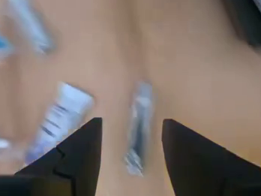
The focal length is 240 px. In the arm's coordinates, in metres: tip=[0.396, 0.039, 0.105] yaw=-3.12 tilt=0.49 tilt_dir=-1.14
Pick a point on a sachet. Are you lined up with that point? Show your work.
Sachet: pixel (137, 127)
Where the gripper would land: (152, 116)
Offset right in the picture ≈ -0.013 m
Offset up in the picture ≈ -0.010 m
Picture right, in the arm's axes = (cos(yaw), sin(yaw)) = (cos(-3.12), sin(-3.12)) = (-1.000, -0.022)
Picture up, in the arm's axes = (-sin(yaw), cos(yaw)) = (0.022, -1.000)
Move = offset right × picture right + offset up × picture up = -0.013 × (-1.000, -0.022) + (-0.010) × (0.022, -1.000) = (0.013, 0.010) m
Target = tip + move = (0.396, 0.039) + (0.013, 0.010) = (0.409, 0.049) m
Length of the move = √(0.013² + 0.010²) = 0.016 m
Lined up (within 0.02 m)? 0.016 < 0.02, so yes
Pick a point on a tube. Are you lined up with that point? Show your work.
Tube: pixel (56, 123)
Where the gripper would land: (152, 116)
Offset right in the picture ≈ -0.084 m
Offset up in the picture ≈ -0.006 m
Picture right, in the arm's axes = (cos(yaw), sin(yaw)) = (cos(-3.12), sin(-3.12)) = (-1.000, -0.022)
Picture up, in the arm's axes = (-sin(yaw), cos(yaw)) = (0.022, -1.000)
Move = offset right × picture right + offset up × picture up = -0.084 × (-1.000, -0.022) + (-0.006) × (0.022, -1.000) = (0.084, 0.008) m
Target = tip + move = (0.396, 0.039) + (0.084, 0.008) = (0.480, 0.047) m
Length of the move = √(0.084² + 0.008²) = 0.084 m
Lined up (within 0.02 m)? 0.084 ≥ 0.02, so no
